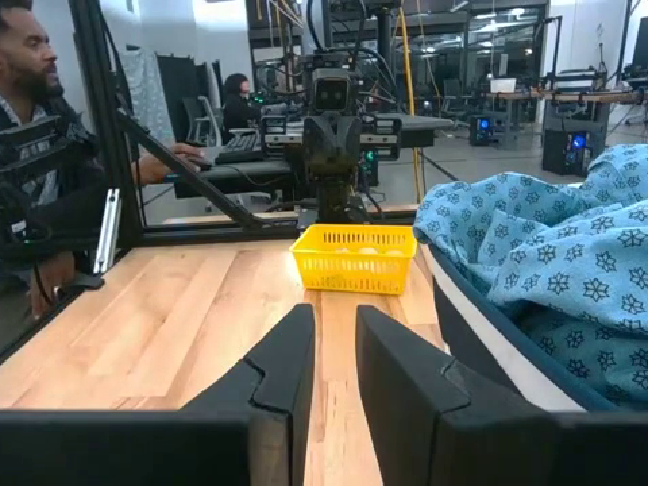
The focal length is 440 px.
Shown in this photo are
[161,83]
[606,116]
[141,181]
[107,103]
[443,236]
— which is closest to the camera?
[443,236]

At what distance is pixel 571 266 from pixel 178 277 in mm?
534

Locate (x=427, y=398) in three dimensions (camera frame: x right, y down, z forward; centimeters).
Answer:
(1.5, 2.3, 6.5)

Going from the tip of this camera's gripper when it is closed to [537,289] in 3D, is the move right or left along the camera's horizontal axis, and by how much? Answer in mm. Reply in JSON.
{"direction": "right", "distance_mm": 90}

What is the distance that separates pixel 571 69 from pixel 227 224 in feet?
18.089

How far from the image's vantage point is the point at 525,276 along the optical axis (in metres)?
0.210

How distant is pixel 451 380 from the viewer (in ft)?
0.224

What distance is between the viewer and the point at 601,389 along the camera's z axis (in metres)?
0.196

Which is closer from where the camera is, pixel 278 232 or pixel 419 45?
pixel 278 232

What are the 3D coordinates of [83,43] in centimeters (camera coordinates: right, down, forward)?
(-36.7, -30.3, 64.5)

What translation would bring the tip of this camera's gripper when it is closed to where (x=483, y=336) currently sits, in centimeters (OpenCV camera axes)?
(8.4, 3.3, 13.9)

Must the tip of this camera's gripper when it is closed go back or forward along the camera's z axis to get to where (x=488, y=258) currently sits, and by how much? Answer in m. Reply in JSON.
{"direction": "forward", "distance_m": 0.199}

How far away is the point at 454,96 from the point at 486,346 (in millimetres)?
5663

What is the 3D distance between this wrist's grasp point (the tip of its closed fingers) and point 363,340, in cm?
1.4

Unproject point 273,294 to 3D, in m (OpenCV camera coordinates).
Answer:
(-0.065, 0.066, 0.555)

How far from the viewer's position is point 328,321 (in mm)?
487

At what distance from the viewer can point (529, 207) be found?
336 mm

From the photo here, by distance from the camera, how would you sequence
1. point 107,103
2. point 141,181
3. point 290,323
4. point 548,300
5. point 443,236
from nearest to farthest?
point 290,323 < point 548,300 < point 443,236 < point 107,103 < point 141,181

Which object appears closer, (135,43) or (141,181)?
(141,181)

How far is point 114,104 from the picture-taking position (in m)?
0.678

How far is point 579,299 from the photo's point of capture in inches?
7.27

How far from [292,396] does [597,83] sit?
595.5cm

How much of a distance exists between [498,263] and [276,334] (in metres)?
0.253

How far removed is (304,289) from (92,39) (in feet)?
1.634

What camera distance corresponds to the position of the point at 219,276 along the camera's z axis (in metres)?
0.619

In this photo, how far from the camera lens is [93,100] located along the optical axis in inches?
26.49

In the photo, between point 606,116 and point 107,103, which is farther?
point 606,116
